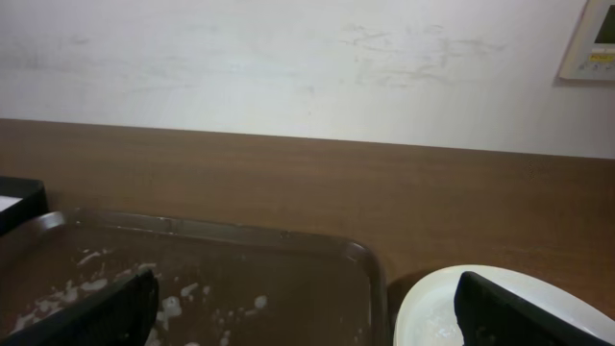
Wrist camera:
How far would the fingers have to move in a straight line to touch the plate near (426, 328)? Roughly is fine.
9 inches
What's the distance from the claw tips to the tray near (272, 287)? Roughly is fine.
9 inches
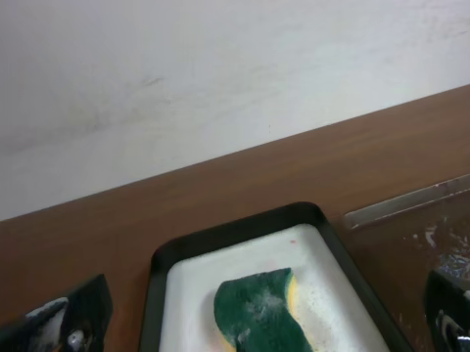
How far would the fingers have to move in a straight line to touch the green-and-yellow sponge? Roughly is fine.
7 inches
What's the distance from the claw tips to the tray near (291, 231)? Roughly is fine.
11 inches
